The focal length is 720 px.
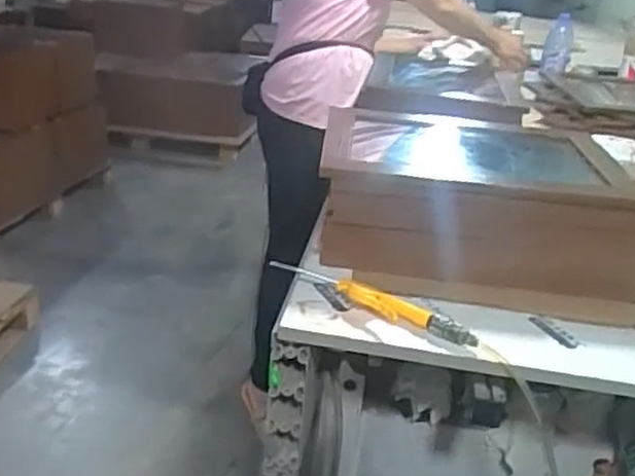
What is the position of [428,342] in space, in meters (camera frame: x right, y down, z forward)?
(0.138, 0.130, 0.884)

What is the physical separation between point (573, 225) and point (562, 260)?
5.6cm

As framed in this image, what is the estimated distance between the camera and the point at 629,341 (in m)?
0.948

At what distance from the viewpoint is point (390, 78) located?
1.616 metres

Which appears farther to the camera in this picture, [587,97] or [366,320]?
[587,97]

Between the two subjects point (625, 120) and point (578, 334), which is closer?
point (578, 334)

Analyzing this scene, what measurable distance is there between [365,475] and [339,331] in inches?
22.25

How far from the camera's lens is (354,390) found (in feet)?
4.215

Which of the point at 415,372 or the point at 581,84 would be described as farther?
the point at 581,84

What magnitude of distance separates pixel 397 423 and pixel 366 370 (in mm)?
128

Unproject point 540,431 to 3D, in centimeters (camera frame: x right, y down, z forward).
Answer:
(39.9, 34.6, 126.2)

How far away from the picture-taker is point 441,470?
132.3 centimetres

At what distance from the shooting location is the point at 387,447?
4.357 ft

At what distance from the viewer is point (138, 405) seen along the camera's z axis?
2.252 meters

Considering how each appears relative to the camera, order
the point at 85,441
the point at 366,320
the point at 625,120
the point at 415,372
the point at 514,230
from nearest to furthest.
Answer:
1. the point at 366,320
2. the point at 514,230
3. the point at 415,372
4. the point at 625,120
5. the point at 85,441

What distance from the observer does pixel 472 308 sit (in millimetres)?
983

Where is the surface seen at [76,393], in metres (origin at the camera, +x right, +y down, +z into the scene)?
(-0.748, 0.483, 2.252)

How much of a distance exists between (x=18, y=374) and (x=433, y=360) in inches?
70.15

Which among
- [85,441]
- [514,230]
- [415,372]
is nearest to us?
[514,230]

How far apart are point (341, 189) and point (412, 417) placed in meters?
0.491

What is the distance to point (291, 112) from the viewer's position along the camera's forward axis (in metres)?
1.872

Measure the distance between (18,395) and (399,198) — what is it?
1.644 meters

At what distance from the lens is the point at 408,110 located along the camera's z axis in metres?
1.281
